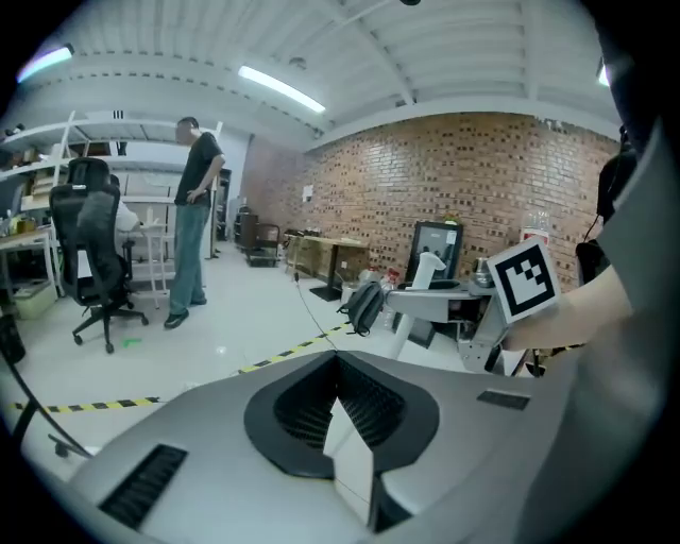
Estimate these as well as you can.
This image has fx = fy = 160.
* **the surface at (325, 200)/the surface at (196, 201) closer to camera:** The surface at (196, 201)
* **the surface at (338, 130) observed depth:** 2.31 metres
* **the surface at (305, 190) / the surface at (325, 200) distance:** 0.69 metres
